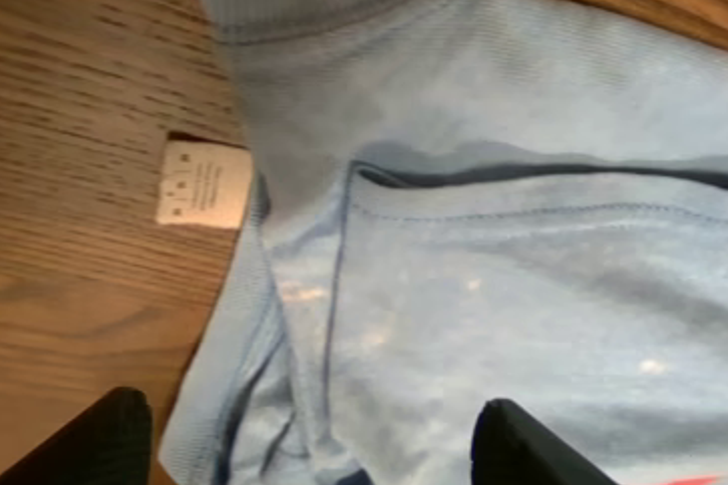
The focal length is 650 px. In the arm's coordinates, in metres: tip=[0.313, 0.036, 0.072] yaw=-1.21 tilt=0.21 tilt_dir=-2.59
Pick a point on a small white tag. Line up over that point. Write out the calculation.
Small white tag: pixel (205, 183)
Going straight down, the gripper lands at: (301, 125)
Gap right in the picture ≈ -0.025 m
Gap up in the picture ≈ -0.017 m
Picture right, in the arm's axes = (cos(yaw), sin(yaw)) = (cos(-1.21), sin(-1.21)) = (0.353, -0.936)
Picture up, in the arm's axes = (-sin(yaw), cos(yaw)) = (0.936, 0.353)
Move = gap right × picture right + gap up × picture up = -0.025 × (0.353, -0.936) + (-0.017) × (0.936, 0.353) = (-0.025, 0.017) m
Target = tip + move = (0.313, 0.036) + (-0.025, 0.017) = (0.288, 0.053) m
Distance to move = √((-0.025)² + 0.017²) = 0.030 m
Lined up before the move (within 0.02 m)? 0.030 ≥ 0.02, so no
